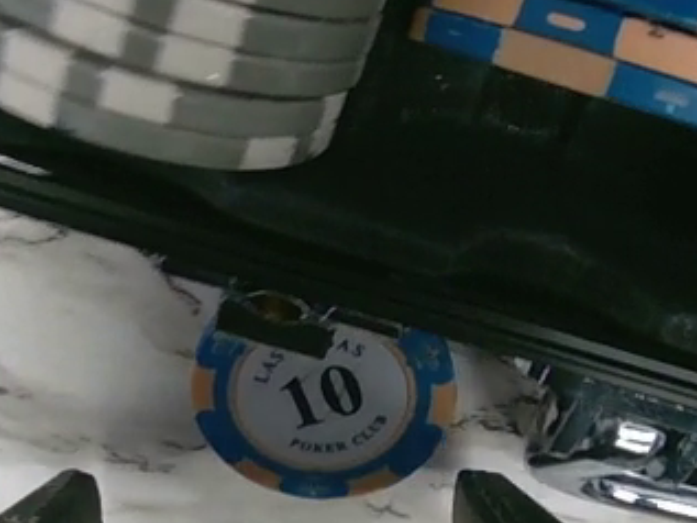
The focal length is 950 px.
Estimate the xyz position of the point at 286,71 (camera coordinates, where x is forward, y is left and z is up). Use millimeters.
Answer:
(82, 5, 16)

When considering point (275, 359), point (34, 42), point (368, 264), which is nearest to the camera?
point (34, 42)

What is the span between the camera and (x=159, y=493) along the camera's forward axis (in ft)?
0.517

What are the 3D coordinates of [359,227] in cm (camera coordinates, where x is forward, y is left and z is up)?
(9.0, -0.1, 0.3)

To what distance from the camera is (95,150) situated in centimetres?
9.3

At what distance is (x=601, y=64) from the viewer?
3.17 inches

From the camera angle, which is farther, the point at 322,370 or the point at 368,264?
the point at 322,370

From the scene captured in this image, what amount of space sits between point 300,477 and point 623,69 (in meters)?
0.090

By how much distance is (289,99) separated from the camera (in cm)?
8.5

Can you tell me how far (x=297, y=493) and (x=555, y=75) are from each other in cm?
8.9

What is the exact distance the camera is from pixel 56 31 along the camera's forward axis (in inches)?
3.06

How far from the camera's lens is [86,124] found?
0.260 feet

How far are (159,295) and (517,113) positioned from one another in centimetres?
6.1

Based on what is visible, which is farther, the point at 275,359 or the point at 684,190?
the point at 275,359

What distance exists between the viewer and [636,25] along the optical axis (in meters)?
0.079

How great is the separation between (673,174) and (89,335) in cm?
8.6

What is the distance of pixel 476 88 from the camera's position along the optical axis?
0.352 feet

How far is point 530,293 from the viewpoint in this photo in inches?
4.06

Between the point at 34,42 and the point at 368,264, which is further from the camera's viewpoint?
the point at 368,264

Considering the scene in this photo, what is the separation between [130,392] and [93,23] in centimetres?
8.3

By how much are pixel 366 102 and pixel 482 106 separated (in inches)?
0.57

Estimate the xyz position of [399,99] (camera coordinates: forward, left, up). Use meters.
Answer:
(0.102, -0.005, 0.017)

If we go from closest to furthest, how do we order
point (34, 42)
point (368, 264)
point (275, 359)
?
point (34, 42), point (368, 264), point (275, 359)
